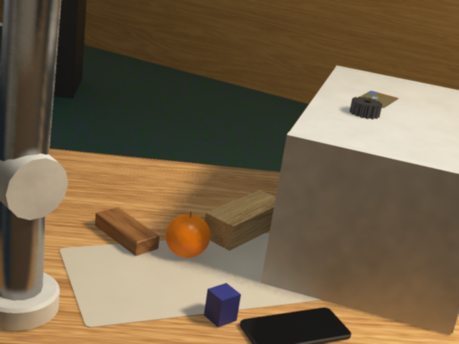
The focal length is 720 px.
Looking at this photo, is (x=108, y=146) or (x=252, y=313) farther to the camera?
(x=108, y=146)

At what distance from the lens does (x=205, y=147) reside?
3.640m

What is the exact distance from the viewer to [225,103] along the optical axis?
4.359m

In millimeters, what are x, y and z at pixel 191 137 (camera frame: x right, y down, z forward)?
(-200, -177, 3743)

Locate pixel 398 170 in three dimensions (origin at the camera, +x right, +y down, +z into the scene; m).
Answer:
(0.233, -0.002, 0.993)

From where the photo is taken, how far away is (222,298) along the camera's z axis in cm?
98.4

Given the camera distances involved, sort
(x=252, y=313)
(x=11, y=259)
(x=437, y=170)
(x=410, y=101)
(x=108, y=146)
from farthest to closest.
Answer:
(x=108, y=146) > (x=410, y=101) > (x=252, y=313) > (x=437, y=170) > (x=11, y=259)

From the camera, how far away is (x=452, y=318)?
3.434 feet

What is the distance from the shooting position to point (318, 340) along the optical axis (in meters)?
0.990

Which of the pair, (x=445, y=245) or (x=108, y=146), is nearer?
(x=445, y=245)

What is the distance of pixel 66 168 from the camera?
1418mm

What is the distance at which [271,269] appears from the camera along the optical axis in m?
1.105

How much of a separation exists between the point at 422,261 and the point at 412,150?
0.160 meters

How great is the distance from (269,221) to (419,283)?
316 millimetres

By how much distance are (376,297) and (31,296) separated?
19.49 inches

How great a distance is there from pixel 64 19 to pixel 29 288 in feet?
10.388

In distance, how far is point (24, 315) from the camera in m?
0.922

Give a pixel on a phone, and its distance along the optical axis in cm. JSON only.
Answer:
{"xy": [296, 327], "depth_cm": 101.0}
